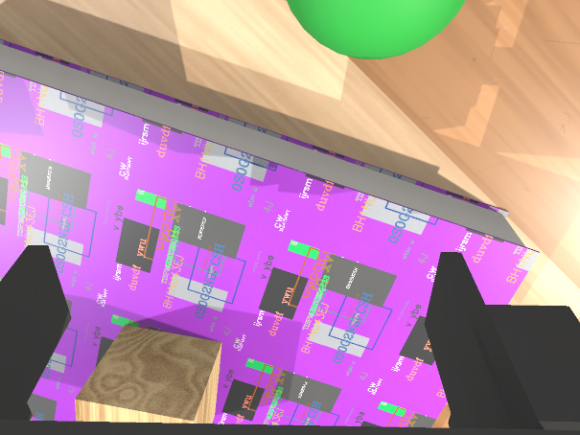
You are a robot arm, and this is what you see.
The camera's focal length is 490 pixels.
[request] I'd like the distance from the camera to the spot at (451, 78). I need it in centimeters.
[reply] 16.6
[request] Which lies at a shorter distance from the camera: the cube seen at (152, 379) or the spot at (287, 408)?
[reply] cube seen at (152, 379)
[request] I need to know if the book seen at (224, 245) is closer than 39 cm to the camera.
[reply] yes
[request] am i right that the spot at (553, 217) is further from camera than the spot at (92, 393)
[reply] yes
